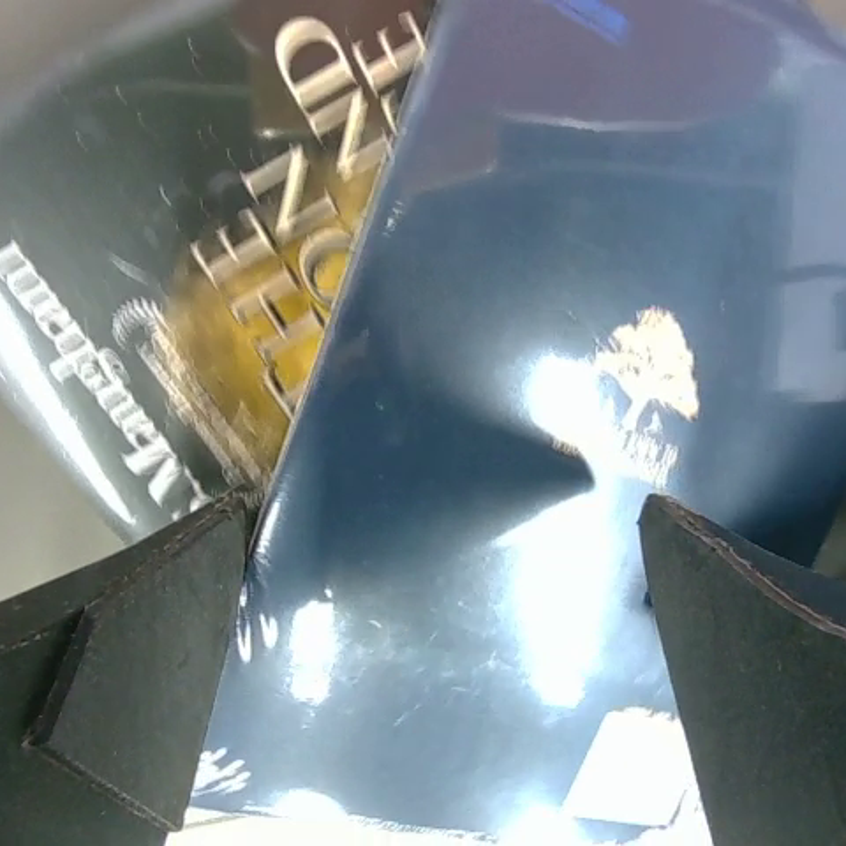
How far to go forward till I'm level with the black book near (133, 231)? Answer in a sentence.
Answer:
Moving straight along its axis, the tool tip reaches the level of the black book near (133, 231) after 4 centimeters.
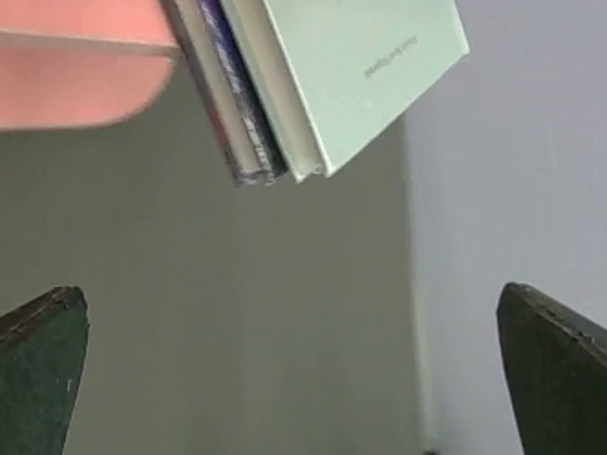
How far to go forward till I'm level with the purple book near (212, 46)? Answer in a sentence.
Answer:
Moving straight along its axis, the tool tip reaches the level of the purple book near (212, 46) after 12 centimeters.
